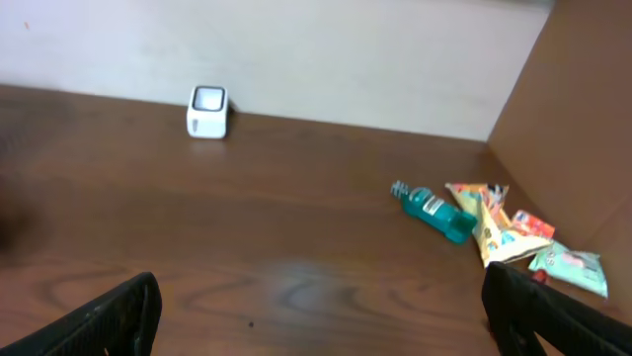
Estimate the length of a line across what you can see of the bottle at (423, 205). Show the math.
Physical span ≈ 17.2 cm
Edges: (392, 186), (470, 233)
Span in pixels = √((470 − 392)² + (233 − 186)²) = 91 px
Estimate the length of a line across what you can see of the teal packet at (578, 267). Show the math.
Physical span ≈ 11.5 cm
Edges: (539, 253), (604, 277)
Span in pixels = √((604 − 539)² + (277 − 253)²) = 69 px
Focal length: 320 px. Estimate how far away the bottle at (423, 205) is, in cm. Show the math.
Depth = focal length × physical span ÷ span in pixels = 320 × 17.2 ÷ 91 = 60.5 cm
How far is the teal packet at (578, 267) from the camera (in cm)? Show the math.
Depth = focal length × physical span ÷ span in pixels = 320 × 11.5 ÷ 69 = 53.3 cm
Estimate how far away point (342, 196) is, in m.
0.672
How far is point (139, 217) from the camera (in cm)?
55.8
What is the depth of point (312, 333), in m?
0.441
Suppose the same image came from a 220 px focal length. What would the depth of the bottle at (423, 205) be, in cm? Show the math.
Depth = focal length × physical span ÷ span in pixels = 220 × 17.2 ÷ 91 = 41.6 cm
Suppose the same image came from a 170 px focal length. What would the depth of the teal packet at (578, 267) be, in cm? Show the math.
Depth = focal length × physical span ÷ span in pixels = 170 × 11.5 ÷ 69 = 28.3 cm
